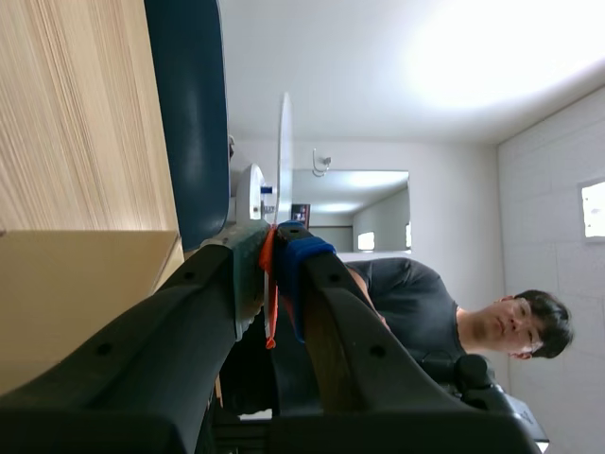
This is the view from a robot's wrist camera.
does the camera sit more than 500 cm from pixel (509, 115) no
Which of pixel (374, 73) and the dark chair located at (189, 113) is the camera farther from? pixel (374, 73)
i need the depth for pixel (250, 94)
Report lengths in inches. about 80.2 in
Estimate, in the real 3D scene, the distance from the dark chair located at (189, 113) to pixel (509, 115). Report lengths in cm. about 224.1 cm
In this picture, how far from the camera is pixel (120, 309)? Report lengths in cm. about 17.0 cm
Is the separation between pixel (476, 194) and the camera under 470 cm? yes
